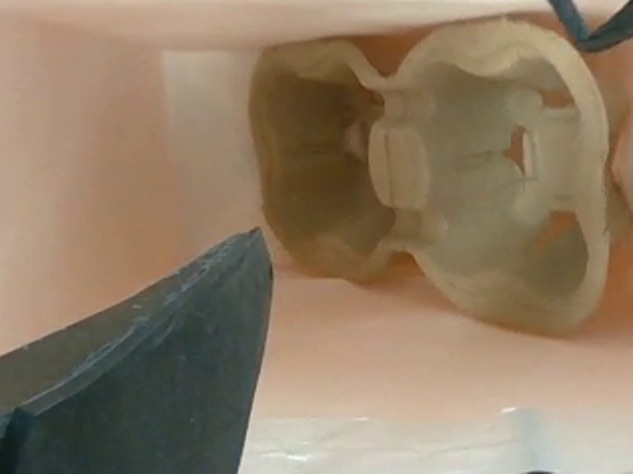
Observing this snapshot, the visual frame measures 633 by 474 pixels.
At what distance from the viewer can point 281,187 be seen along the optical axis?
0.42m

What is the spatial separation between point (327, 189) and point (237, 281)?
283 mm

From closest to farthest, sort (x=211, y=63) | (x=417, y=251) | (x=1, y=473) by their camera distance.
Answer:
(x=1, y=473), (x=417, y=251), (x=211, y=63)

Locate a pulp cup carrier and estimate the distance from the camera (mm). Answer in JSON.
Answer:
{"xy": [447, 173], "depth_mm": 328}

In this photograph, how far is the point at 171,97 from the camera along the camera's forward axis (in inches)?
16.88

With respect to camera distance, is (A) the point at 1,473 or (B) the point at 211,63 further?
(B) the point at 211,63

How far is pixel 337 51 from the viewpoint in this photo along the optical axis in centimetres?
37.6

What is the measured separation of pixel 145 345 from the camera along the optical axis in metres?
0.10

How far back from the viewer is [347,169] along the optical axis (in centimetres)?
41.8

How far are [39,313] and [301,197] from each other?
0.523 ft

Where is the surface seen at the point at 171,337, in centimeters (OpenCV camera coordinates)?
(-1.6, 1.1, 10.8)

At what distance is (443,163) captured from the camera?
32.7 centimetres

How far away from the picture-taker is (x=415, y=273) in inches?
14.48

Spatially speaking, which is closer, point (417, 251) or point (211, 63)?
point (417, 251)

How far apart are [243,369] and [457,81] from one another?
0.683ft

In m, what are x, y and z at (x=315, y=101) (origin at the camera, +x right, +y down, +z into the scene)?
(0.001, -0.065, 0.414)

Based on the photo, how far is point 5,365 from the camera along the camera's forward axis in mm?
97
